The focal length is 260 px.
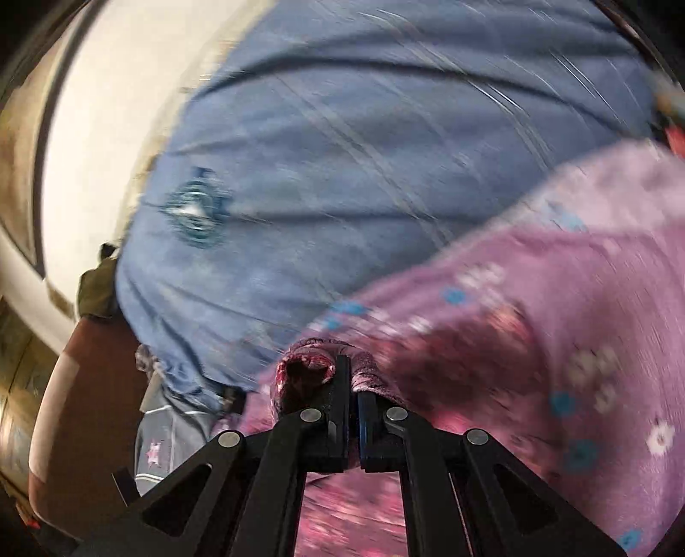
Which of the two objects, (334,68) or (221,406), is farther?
(221,406)

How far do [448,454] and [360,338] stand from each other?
28.5 centimetres

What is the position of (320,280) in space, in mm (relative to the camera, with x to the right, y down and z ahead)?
(-35, -14, 360)

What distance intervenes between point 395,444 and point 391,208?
258mm

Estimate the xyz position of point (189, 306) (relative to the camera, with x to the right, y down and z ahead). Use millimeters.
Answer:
(-300, 29, 440)

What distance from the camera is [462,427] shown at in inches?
6.80

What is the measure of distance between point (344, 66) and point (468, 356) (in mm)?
317

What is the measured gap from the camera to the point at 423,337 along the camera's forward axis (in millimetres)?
268

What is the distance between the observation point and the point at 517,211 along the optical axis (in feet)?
0.76

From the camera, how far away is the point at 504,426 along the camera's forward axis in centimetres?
14.8

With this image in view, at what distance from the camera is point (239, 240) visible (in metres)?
0.36

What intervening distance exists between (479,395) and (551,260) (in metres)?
0.14

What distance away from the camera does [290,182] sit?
295mm

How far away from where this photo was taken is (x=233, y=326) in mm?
431

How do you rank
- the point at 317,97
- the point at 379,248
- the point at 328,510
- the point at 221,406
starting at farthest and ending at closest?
the point at 221,406, the point at 379,248, the point at 317,97, the point at 328,510

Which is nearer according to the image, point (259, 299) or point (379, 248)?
point (379, 248)

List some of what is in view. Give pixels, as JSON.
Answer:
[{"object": "brown headboard", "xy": [86, 407]}, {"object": "lilac sheet", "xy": [578, 274]}, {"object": "floral garment", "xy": [317, 364]}]

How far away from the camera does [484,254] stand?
247 mm
